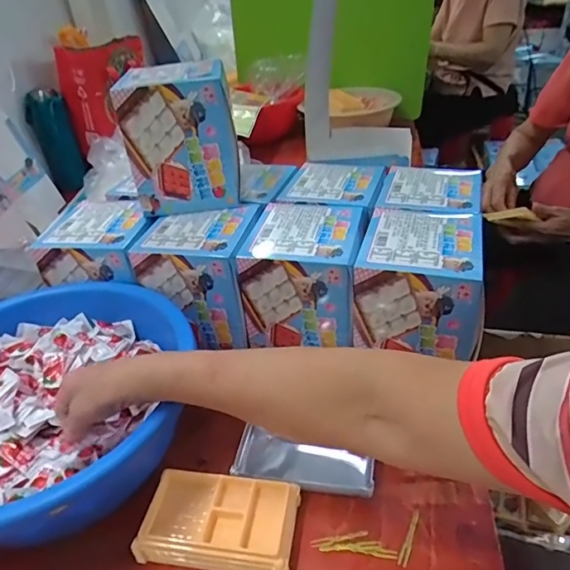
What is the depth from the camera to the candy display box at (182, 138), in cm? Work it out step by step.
Opposite edges: (164, 65), (189, 213)
Real span across the line of sight ≈ 20.1 cm
Span in pixels = √((189 - 164)² + (213 - 65)²) = 150 px
Focal length ≈ 480 px
Distance = focal length × real span / span in pixels = 480 × 20.1 / 150 = 64.3 cm
